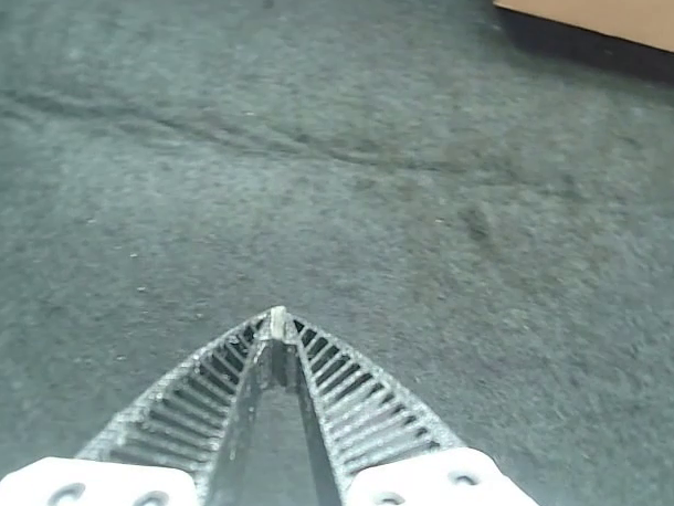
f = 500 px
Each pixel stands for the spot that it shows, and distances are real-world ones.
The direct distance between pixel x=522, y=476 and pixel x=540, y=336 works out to 1.7 inches.
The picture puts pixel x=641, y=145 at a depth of 7.7 inches.
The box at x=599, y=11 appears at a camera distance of 7.4 inches.
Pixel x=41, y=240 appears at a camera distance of 5.6 inches.
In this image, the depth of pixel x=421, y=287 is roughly 6.4 inches.
